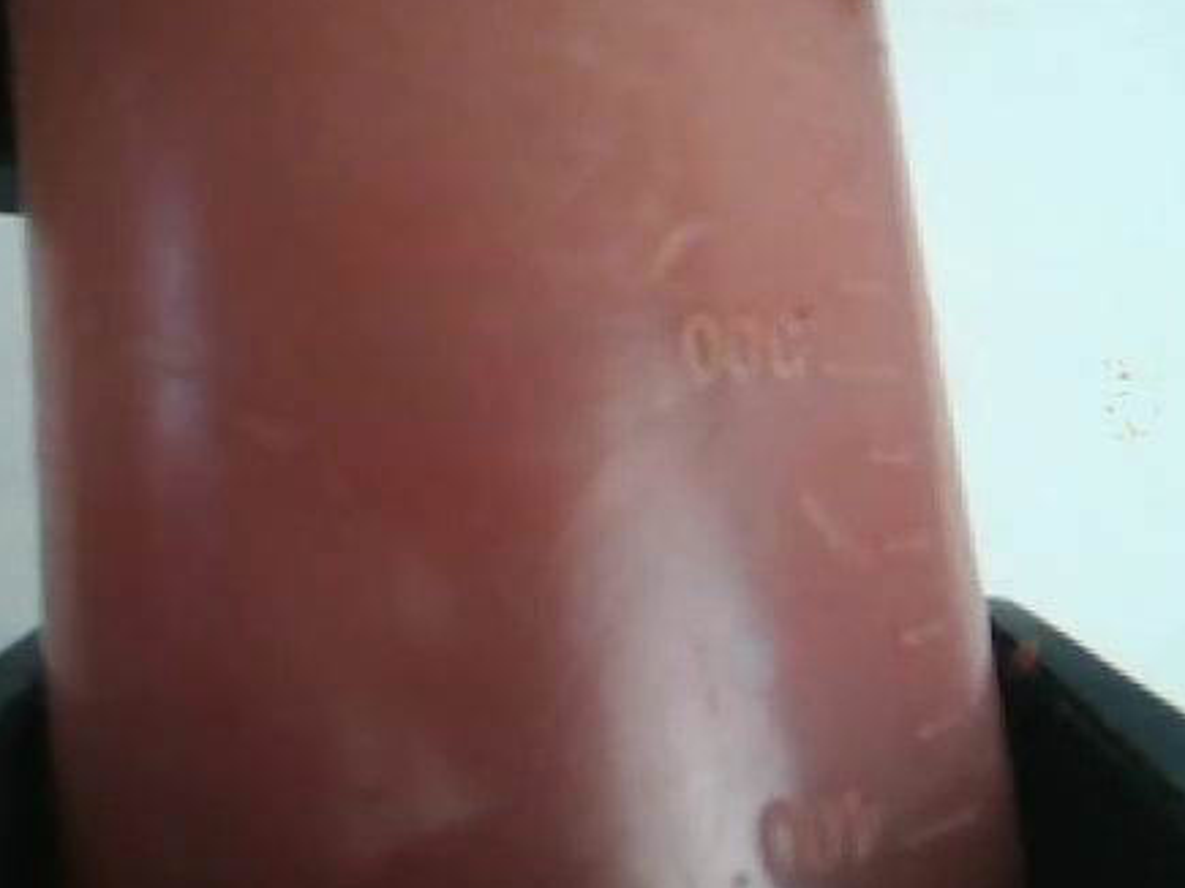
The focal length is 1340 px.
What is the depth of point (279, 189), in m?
0.079
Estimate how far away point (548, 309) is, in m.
0.078
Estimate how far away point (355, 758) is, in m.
0.074
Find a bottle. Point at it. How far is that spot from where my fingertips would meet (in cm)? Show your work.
Where the fingertips would meet: pixel (526, 742), depth ≈ 12.0 cm
Bottle: pixel (483, 450), depth ≈ 7.6 cm
Ahead = object depth - fingertip depth = 7.6 - 12.0 = -4.4 cm
Right of the fingertips ≈ -0.3 cm
Down from the fingertips ≈ -2.9 cm
Total distance = √(ahead² + right² + down²) = √((-4.4)² + (-0.3)² + (-2.9)²) = 5.3 cm
